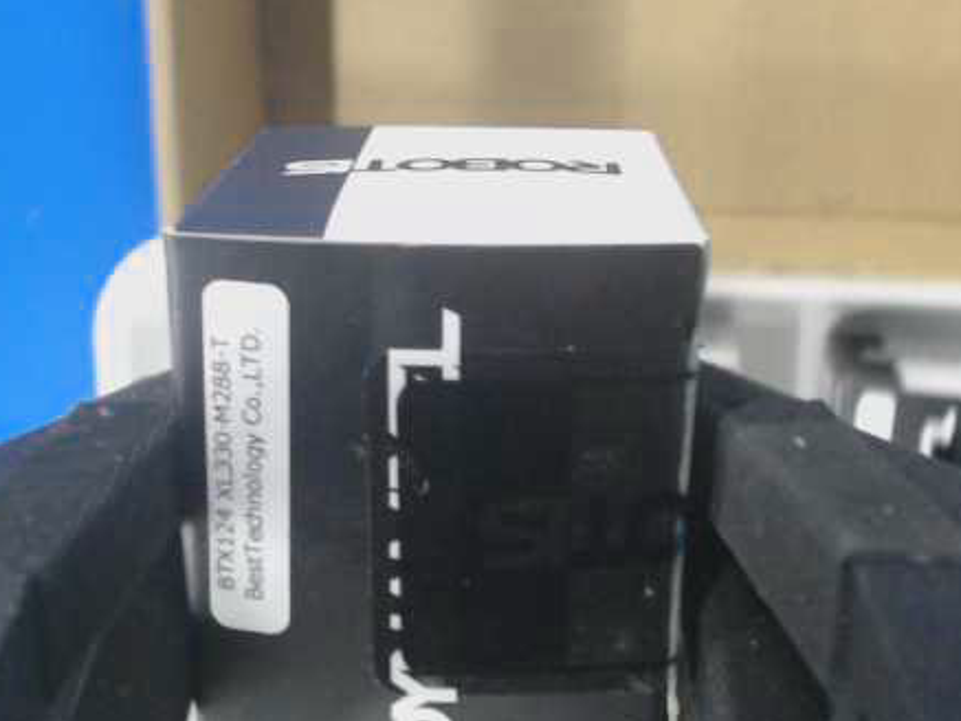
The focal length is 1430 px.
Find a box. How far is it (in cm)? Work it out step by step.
Position in the image: (432, 324)
Edges: (183, 464), (685, 464)
Size in the image = 685 - 183 = 502 px
Real size ≈ 4.5 cm
Depth = focal length * real size / size in the image = 1430 * 4.5 / 502 = 12.8 cm
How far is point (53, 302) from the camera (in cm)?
44.9
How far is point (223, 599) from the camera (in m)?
0.136
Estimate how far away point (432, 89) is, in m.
0.409
